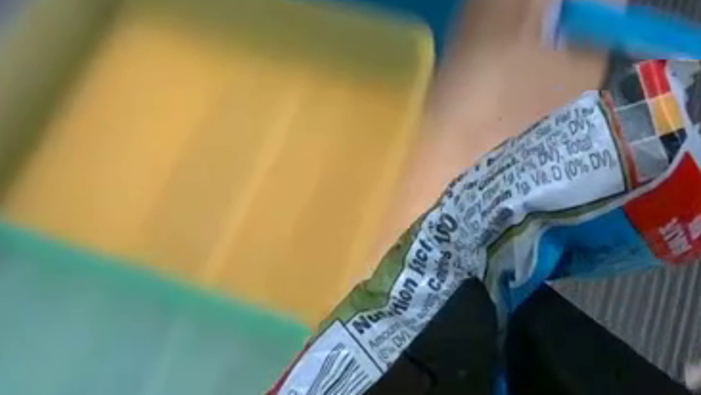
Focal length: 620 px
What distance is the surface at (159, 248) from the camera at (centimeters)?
Approx. 40 centimeters.
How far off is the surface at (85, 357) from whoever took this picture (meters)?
Approx. 0.37 meters.
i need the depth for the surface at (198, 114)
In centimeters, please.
Approx. 44 centimeters.
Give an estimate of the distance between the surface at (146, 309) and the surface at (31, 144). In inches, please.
Approx. 6 inches.
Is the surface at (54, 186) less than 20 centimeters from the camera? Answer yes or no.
No.
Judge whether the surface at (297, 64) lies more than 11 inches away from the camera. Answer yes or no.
Yes.
